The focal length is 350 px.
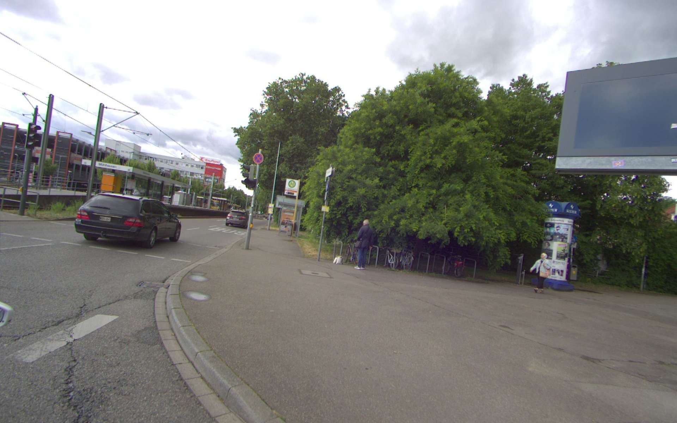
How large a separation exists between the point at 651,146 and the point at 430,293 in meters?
6.22

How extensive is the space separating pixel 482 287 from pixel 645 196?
16909mm

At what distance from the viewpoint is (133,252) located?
30.5 feet

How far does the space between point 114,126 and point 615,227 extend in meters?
33.7

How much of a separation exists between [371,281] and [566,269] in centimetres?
1178

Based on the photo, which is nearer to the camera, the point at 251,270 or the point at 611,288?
the point at 251,270

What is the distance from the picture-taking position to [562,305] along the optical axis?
10994mm

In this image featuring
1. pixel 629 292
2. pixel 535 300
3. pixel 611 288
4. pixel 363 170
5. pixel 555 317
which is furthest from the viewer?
pixel 611 288

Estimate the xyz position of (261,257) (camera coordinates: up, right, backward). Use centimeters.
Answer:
(-124, -277, -1225)

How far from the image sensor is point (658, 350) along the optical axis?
6882mm

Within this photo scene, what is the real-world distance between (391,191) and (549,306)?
770cm

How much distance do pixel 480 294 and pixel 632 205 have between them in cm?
1553

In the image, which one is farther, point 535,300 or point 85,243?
point 535,300

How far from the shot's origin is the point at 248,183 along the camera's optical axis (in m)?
13.6

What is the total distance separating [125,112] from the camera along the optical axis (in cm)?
2498

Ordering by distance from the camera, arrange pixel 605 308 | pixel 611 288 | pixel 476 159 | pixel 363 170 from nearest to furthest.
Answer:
pixel 605 308 → pixel 476 159 → pixel 363 170 → pixel 611 288

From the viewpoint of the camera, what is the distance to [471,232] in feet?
44.7

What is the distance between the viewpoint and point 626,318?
34.0ft

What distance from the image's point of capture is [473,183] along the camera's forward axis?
1519cm

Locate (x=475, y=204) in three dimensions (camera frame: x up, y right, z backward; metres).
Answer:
(0.66, 5.61, -14.40)

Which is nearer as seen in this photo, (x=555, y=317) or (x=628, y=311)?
(x=555, y=317)

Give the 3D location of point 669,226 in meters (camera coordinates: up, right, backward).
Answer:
(-0.36, 20.93, -22.12)

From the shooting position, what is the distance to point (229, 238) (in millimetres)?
18678
